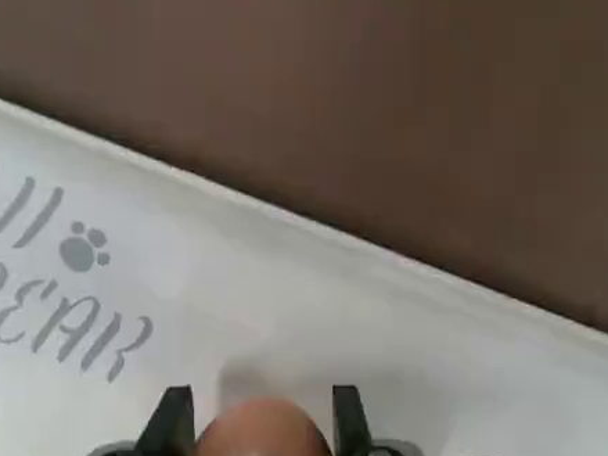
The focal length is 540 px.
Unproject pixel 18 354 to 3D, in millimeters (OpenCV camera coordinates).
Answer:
(-91, 40, 169)

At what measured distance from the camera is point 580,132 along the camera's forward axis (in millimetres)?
178

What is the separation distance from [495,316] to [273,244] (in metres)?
0.076

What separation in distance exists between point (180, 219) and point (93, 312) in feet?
0.133

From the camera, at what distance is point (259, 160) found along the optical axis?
174mm

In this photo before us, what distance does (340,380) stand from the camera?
174 millimetres

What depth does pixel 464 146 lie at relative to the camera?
0.579ft

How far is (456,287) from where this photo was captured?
0.168m

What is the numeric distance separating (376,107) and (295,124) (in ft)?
0.088

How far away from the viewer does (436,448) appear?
0.176m

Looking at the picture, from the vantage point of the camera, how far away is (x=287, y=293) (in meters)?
0.172

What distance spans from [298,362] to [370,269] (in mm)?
38

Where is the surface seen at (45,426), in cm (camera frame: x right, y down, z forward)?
(-8.3, 6.3, 17.0)

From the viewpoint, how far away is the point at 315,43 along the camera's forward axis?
0.570 feet

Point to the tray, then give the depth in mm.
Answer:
(308, 301), 173 mm
